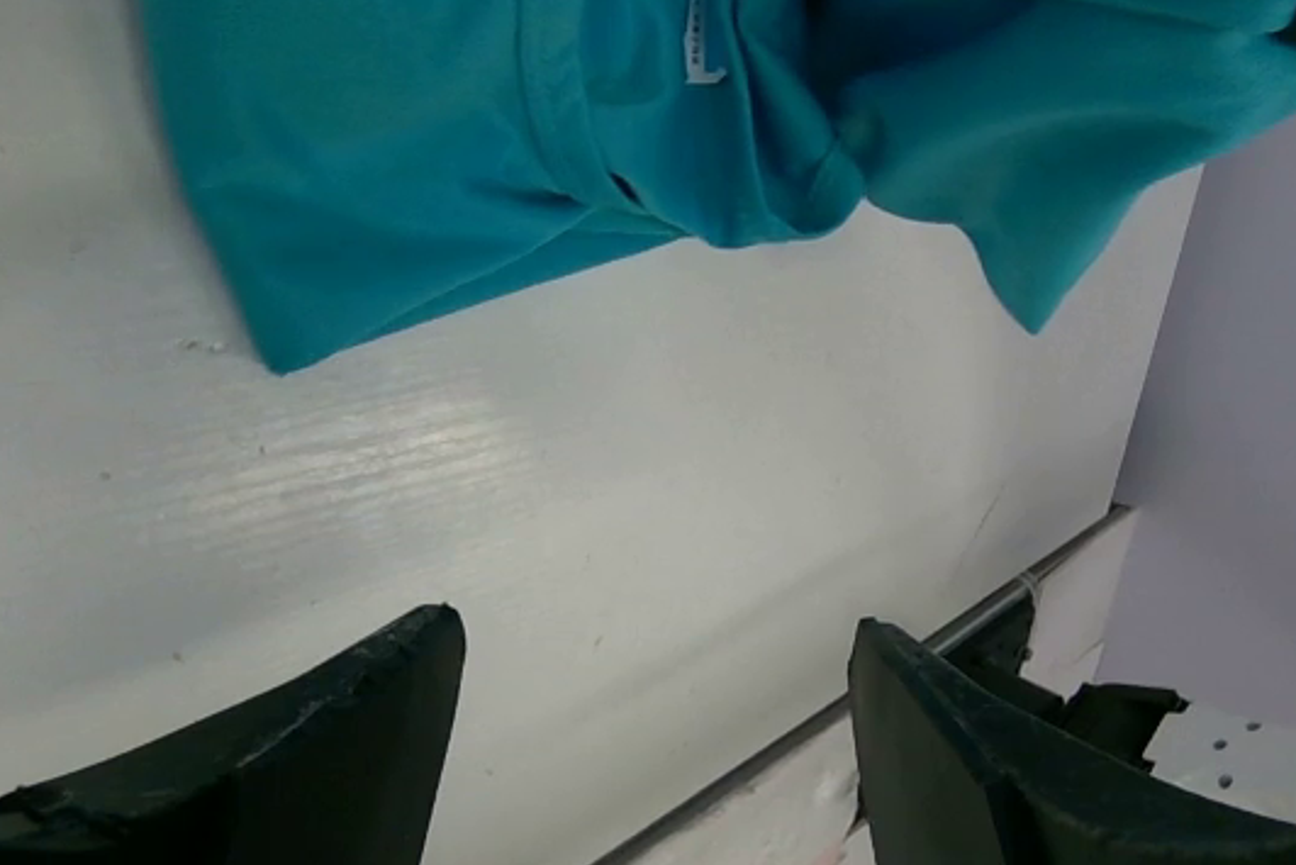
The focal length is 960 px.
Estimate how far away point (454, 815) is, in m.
0.327
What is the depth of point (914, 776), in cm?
10.5
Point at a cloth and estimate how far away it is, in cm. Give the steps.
Pixel: (422, 127)
Edge pixels: (174, 152), (1214, 152)
Apparent size = 1214 - 174 = 1040 px
Real size: about 20.4 cm
Distance = focal length * real size / apparent size = 960 * 20.4 / 1040 = 18.8 cm
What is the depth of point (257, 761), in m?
0.085
